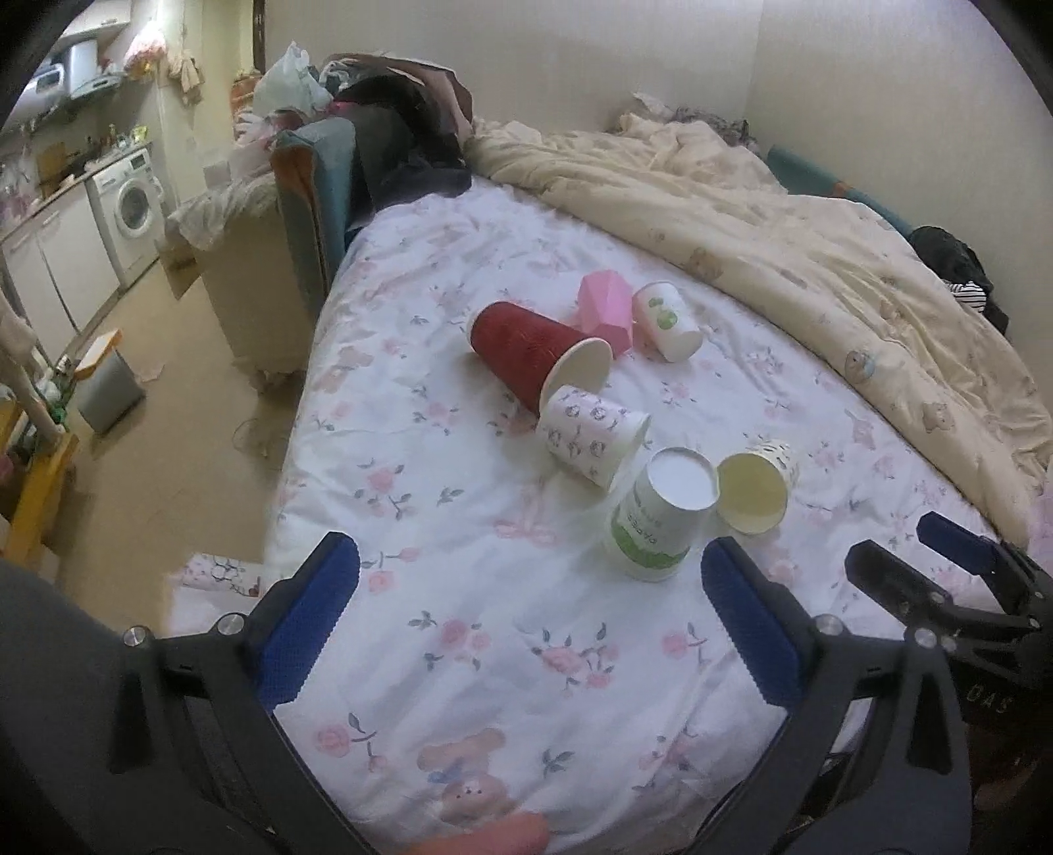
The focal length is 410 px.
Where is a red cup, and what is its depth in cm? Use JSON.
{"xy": [535, 354], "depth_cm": 32.7}
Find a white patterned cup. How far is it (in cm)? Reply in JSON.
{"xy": [586, 431], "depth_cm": 29.1}
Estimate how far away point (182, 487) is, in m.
0.741
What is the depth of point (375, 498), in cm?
28.5
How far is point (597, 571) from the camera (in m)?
0.273
